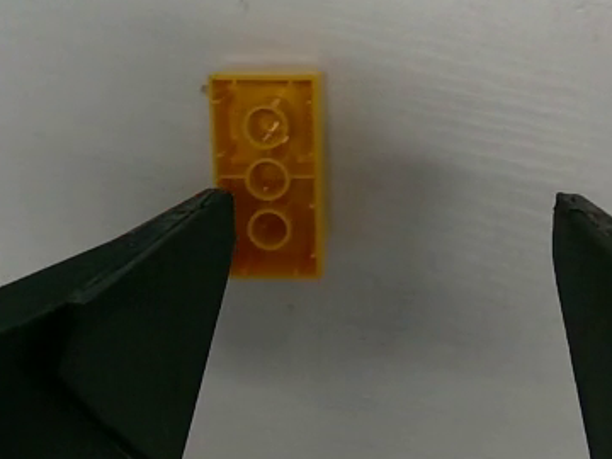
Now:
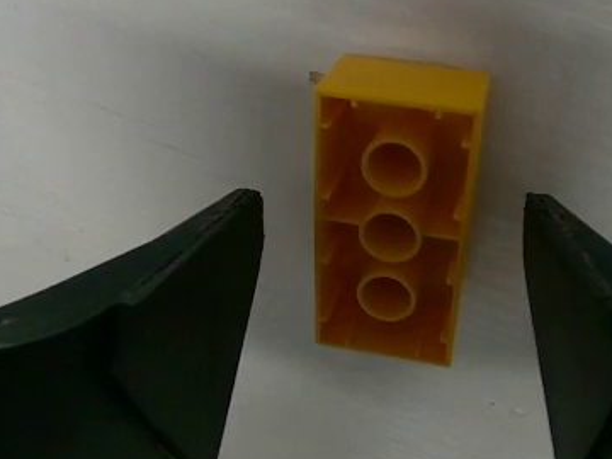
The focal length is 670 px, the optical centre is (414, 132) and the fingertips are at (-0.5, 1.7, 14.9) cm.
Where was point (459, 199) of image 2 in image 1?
[311, 146]
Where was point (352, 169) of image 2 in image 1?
[237, 135]
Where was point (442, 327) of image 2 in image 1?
[312, 246]
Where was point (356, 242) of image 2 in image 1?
[244, 189]
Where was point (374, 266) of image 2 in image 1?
[259, 205]
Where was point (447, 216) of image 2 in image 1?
[305, 159]
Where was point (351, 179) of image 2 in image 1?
[237, 143]
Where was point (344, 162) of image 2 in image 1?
[231, 131]
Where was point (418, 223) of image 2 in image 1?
[285, 167]
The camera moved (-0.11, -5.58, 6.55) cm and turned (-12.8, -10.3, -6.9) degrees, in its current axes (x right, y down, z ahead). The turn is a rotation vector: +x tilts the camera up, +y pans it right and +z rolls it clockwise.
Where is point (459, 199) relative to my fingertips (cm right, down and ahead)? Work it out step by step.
Match in image 1: (311, 146)
Lens distortion: small
Without the rotation = (311, 146) rotated by (12.8, 10.3, 6.9) degrees = (440, -10)
Parallax in y = -10 - 199 = -209 px
Pixels from centre = -10 - 132 = -142 px
Depth = (focal length * move down - pixels from centre * move ahead) / parallax = (670 * (-5.58) - (-142) * 6.55) / (-209) = (-3738.6 - (-930.1)) / (-209) = -2808.5 / (-209) = 13.4 cm
Right of the camera = (x - centre x) * depth / focal length = (459 - 414) * 13.4 / 670 = 0.9 cm
Down from the camera = (y - centre y) * depth / focal length = (199 - 132) * 13.4 / 670 = 1.3 cm
From the fingertips = (right, down, depth) - fingertips = (0.9, 1.3, 13.4) - (-0.5, 1.7, 14.9) = (1.4, -0.4, -1.5) cm
Between the fingers? maybe
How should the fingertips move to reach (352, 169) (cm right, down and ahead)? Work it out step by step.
Match in image 1: (237, 135)
Lens distortion: small
Without the rotation = (237, 135) rotated by (12.8, 10.3, 6.9) degrees = (368, -29)
Parallax in y = -29 - 169 = -198 px
Pixels from centre = -29 - 132 = -161 px
Depth = (focal length * move down - pixels from centre * move ahead) / parallax = (670 * (-5.58) - (-161) * 6.55) / (-198) = (-3738.6 - (-1054.55)) / (-198) = -2684.05 / (-198) = 13.6 cm
Right of the camera = (x - centre x) * depth / focal length = (352 - 414) * 13.6 / 670 = -1.3 cm
Down from the camera = (y - centre y) * depth / focal length = (169 - 132) * 13.6 / 670 = 0.8 cm
From the fingertips = (right, down, depth) - fingertips = (-1.3, 0.8, 13.6) - (-0.5, 1.7, 14.9) = (-0.8, -0.9, -1.3) cm
Between the fingers? maybe
